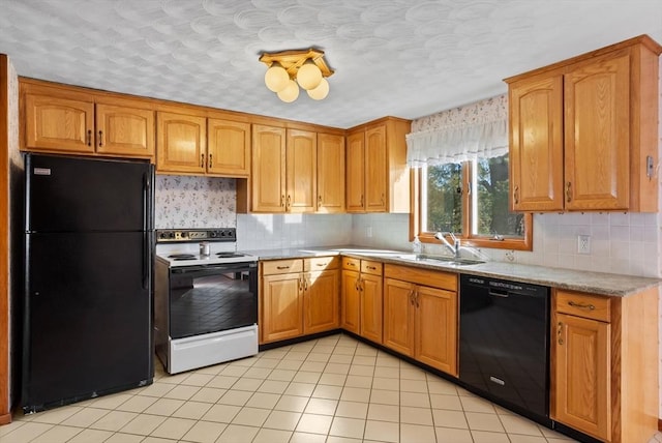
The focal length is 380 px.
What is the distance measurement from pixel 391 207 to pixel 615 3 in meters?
2.37

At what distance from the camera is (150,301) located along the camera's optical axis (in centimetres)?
286

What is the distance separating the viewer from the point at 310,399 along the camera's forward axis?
264cm

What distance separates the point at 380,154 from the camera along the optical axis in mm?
3959

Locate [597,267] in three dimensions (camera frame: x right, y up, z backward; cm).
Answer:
(179, -31, -254)

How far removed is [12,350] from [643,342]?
3.92 m

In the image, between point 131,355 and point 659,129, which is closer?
point 659,129

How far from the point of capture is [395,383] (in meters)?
2.88

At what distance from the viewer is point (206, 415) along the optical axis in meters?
2.43

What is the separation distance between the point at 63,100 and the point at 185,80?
965 millimetres

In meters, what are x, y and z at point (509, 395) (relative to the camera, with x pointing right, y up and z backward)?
(1.15, -1.13, -2.44)

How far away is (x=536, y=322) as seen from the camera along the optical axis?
229cm

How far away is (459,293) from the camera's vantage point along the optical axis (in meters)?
2.77

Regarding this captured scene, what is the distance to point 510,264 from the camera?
9.73ft

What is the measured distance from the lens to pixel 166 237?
357cm

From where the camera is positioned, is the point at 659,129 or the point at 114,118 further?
the point at 114,118

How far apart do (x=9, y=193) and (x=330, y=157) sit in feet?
9.30

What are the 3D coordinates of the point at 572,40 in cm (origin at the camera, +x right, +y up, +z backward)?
(136, 102, -213)

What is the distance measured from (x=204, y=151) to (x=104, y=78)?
0.96 meters

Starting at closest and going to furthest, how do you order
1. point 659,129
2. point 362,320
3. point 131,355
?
point 659,129 → point 131,355 → point 362,320

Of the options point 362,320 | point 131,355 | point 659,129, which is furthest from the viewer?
point 362,320

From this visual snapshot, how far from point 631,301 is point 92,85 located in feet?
12.6
